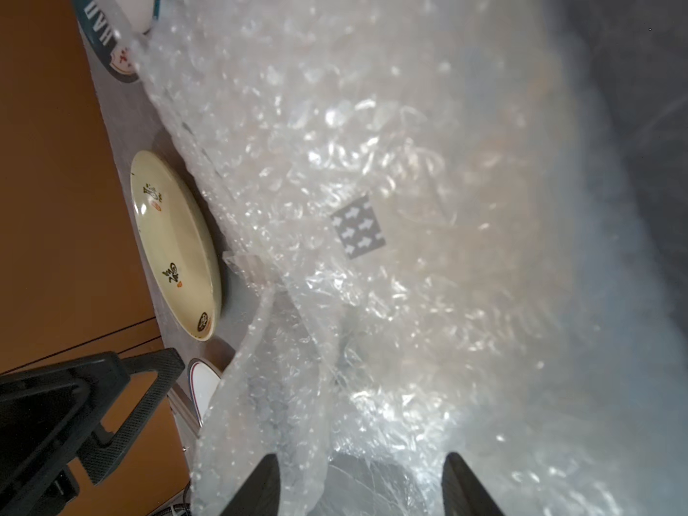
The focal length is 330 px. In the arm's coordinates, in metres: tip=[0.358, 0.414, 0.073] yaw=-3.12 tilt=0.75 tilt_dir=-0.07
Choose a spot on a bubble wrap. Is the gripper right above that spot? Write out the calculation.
Bubble wrap: pixel (483, 335)
Spot straight below the gripper: (458, 379)
Error right in the image ~ 0.007 m
Error up in the image ~ 0.023 m
Image right, in the arm's axes = (cos(yaw), sin(yaw)) = (cos(-3.12), sin(-3.12)) = (-1.000, -0.022)
Image up, in the arm's axes = (-sin(yaw), cos(yaw)) = (0.022, -1.000)
Move = error right * image right + error up * image up = 0.007 * (-1.000, -0.022) + 0.023 * (0.022, -1.000) = (-0.006, -0.023) m
Goal = tip + move = (0.358, 0.414) + (-0.006, -0.023) = (0.352, 0.391) m
Length of the move = sqrt((-0.006)**2 + (-0.023)**2) = 0.024 m
Lined up (within 0.02 m)? 0.024 >= 0.02, so no
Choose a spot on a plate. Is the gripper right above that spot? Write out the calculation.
Plate: pixel (168, 215)
Spot straight below the gripper: (458, 379)
Error right in the image ~ -0.294 m
Error up in the image ~ 0.021 m
Image right, in the arm's axes = (cos(yaw), sin(yaw)) = (cos(-3.12), sin(-3.12)) = (-1.000, -0.022)
Image up, in the arm's axes = (-sin(yaw), cos(yaw)) = (0.022, -1.000)
Move = error right * image right + error up * image up = -0.294 * (-1.000, -0.022) + 0.021 * (0.022, -1.000) = (0.294, -0.015) m
Goal = tip + move = (0.358, 0.414) + (0.294, -0.015) = (0.652, 0.399) m
Length of the move = sqrt(0.294**2 + (-0.015)**2) = 0.294 m
Lined up (within 0.02 m)? 0.294 >= 0.02, so no
